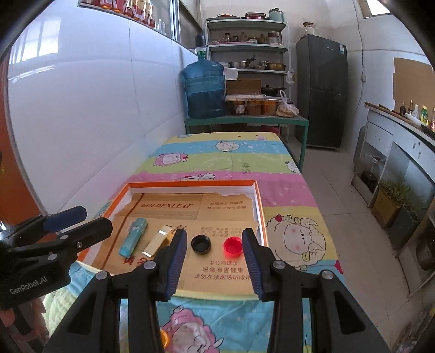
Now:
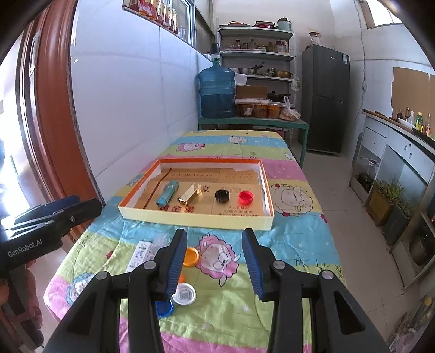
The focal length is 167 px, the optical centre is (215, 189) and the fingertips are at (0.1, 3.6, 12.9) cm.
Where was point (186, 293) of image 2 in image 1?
out of view
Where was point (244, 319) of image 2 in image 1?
out of view
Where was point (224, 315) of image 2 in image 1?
out of view
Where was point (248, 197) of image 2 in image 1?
[238, 245]
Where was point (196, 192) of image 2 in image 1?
[167, 239]
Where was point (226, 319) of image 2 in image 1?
out of view
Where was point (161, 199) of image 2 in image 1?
[124, 250]
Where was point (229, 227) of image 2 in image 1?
[209, 298]
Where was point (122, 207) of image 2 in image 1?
[79, 262]
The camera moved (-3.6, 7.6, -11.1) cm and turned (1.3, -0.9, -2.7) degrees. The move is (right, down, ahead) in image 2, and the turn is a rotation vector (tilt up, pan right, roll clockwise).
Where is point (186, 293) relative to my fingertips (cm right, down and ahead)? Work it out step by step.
In image 1: out of view, so can't triangulate
Estimated depth ≈ 18.6 cm
Right of the camera ≈ -3.9 cm
Down from the camera ≈ 13.5 cm
From the fingertips = (right, down, depth) - fingertips = (-3.9, 13.5, 18.6) - (0.1, 3.6, 12.9) = (-4.0, 9.9, 5.7) cm
Would the fingertips close on that exact spot? no
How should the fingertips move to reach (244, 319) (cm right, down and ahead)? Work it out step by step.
In image 1: out of view, so can't triangulate
Estimated depth ≈ 15.8 cm
Right of the camera ≈ 3.6 cm
Down from the camera ≈ 16.0 cm
From the fingertips = (right, down, depth) - fingertips = (3.6, 16.0, 15.8) - (0.1, 3.6, 12.9) = (3.5, 12.4, 2.9) cm
Would the fingertips close on that exact spot? no
